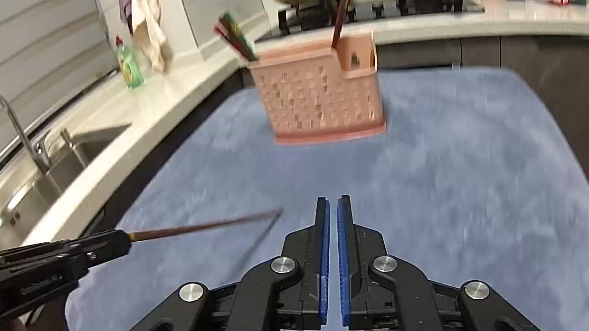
nearer to lens (the pink holed utensil basket at [320, 92] / the green soap bottle at [128, 67]):
pink holed utensil basket
width of the pink holed utensil basket at [320, 92] (cm):
17.9
